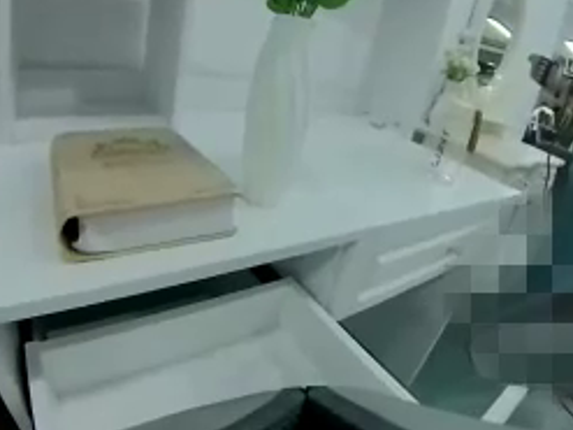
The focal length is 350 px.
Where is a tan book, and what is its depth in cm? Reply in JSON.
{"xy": [128, 189], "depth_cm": 28.8}
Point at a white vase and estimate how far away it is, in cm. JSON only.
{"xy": [277, 117], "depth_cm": 35.2}
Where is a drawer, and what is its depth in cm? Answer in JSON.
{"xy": [107, 377], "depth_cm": 36.2}
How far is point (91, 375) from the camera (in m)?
0.345
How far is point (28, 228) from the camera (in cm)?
27.8
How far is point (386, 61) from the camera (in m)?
1.029
